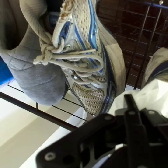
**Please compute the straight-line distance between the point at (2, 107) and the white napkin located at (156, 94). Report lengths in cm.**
105 cm

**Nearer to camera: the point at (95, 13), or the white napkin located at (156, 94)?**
The white napkin located at (156, 94)

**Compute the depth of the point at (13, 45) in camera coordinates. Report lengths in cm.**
28 cm

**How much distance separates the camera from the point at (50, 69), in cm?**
29 cm

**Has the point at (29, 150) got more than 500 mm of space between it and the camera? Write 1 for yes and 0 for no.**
1

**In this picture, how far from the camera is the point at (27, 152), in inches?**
44 in

